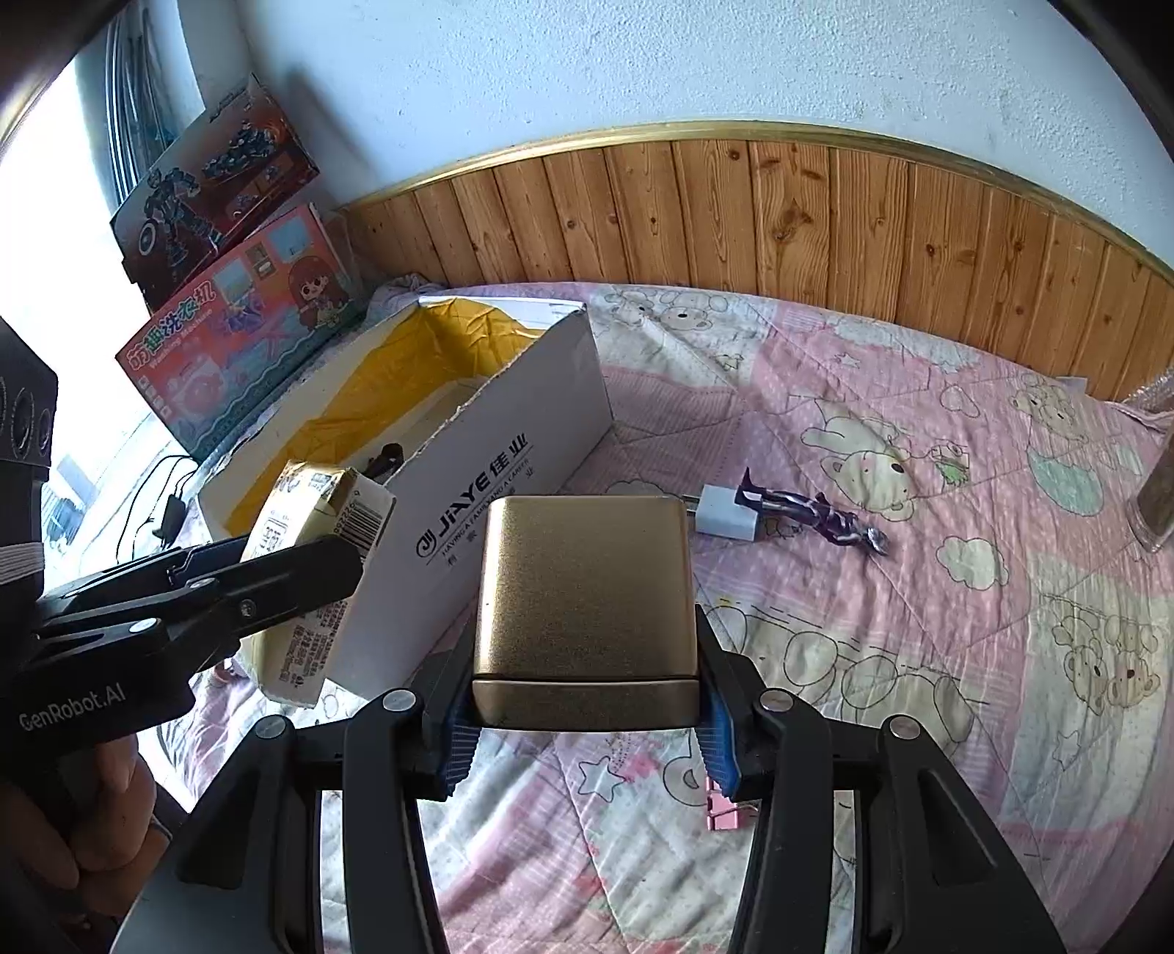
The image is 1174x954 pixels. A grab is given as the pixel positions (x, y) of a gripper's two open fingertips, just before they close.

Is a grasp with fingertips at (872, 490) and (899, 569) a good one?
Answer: No

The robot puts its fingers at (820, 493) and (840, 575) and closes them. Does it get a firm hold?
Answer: Yes

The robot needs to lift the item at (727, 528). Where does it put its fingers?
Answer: [[773, 553], [791, 481]]

